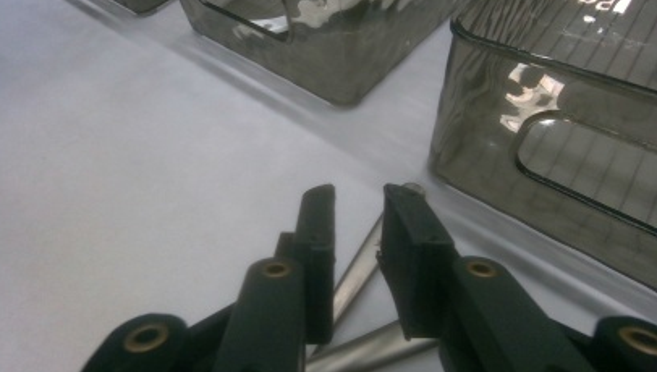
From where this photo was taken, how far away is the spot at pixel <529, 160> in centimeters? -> Roughly 16.5 cm.
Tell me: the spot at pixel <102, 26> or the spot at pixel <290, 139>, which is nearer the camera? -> The spot at pixel <290, 139>.
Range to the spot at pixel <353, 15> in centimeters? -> Roughly 15.4 cm.
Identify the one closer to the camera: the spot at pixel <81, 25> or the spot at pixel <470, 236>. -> The spot at pixel <470, 236>.
